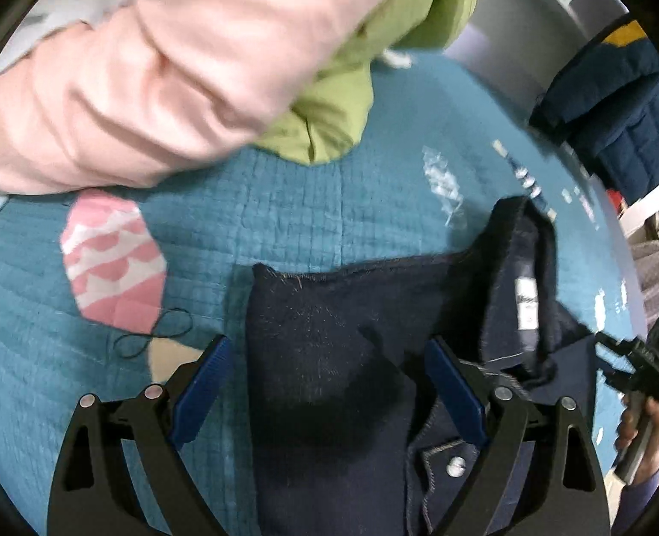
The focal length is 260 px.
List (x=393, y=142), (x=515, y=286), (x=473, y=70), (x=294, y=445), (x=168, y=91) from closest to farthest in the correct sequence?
(x=168, y=91) → (x=294, y=445) → (x=515, y=286) → (x=393, y=142) → (x=473, y=70)

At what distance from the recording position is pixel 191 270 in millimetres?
125

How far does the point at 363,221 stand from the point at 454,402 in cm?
12.8

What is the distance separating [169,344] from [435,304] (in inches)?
6.32

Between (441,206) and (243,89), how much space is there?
0.189 m

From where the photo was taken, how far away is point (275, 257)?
0.144 meters

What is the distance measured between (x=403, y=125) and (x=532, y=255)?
0.189 metres

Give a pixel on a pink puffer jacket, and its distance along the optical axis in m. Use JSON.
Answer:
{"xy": [157, 90], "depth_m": 0.060}

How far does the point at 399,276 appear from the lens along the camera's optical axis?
0.157m

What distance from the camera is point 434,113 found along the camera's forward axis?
28.6 cm

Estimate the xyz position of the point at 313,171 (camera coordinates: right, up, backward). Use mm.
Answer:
(-11, 68, -176)

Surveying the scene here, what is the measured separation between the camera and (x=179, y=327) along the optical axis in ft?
0.371

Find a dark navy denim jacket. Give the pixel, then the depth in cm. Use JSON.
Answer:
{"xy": [328, 342], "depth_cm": 12.6}

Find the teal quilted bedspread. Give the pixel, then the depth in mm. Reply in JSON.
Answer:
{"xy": [286, 205], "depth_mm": 159}

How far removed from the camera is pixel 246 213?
147 mm

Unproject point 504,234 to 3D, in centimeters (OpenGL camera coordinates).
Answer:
(13.4, 2.6, -16.7)

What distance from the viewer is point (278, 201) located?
15.8 centimetres

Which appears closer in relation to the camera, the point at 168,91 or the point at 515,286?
the point at 168,91

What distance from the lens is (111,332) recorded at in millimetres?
97

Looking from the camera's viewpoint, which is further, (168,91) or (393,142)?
(393,142)
